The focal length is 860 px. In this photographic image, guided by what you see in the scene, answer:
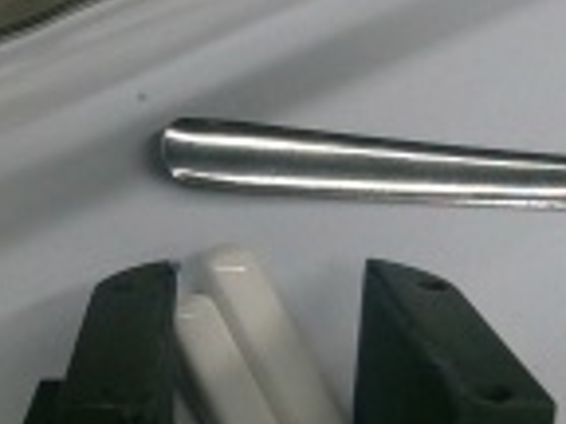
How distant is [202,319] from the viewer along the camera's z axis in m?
0.113

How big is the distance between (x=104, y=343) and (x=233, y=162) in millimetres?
50

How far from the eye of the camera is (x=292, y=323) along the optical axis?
0.116 metres

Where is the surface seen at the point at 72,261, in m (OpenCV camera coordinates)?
(-0.029, 0.007, 0.116)

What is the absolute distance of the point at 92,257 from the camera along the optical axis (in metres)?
0.116

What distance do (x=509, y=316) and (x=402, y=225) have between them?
1.9 centimetres

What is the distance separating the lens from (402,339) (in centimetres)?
8.3

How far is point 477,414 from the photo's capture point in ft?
0.234

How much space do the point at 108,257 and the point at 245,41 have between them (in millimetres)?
41

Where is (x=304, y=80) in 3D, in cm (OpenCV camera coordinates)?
(0.3, -2.0, 13.3)

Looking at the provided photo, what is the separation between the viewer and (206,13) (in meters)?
0.135

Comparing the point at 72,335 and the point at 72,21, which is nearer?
the point at 72,335

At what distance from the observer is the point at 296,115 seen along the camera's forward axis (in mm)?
130

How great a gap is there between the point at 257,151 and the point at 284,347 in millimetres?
29

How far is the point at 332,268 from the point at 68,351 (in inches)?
1.49

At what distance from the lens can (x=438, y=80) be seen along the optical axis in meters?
0.136

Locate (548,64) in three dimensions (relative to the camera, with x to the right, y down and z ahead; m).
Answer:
(0.040, -0.022, 0.139)

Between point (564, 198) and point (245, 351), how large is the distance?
52 millimetres

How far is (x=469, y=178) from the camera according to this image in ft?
0.421
